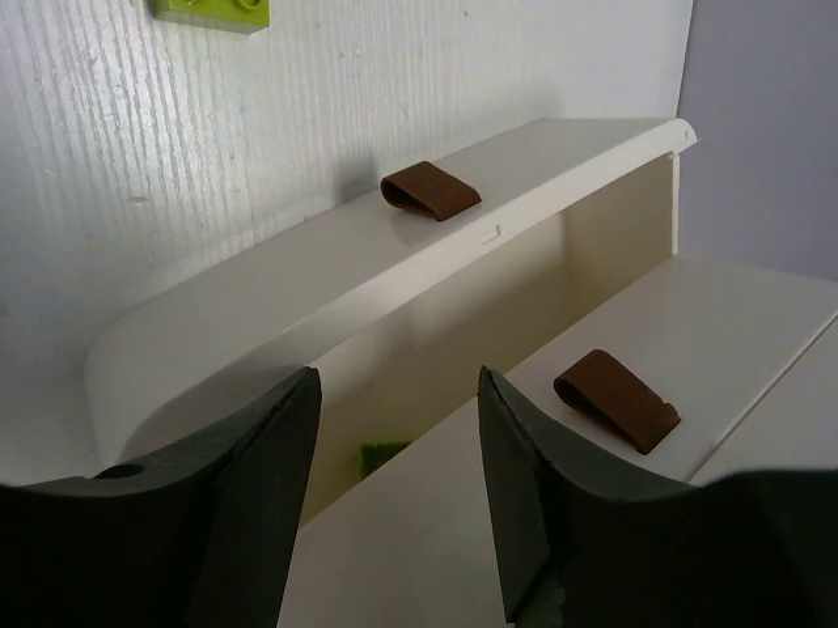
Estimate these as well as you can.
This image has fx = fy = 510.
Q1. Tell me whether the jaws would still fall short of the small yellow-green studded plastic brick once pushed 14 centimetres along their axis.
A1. No

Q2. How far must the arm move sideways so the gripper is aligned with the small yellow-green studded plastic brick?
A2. 4.9 centimetres to the left

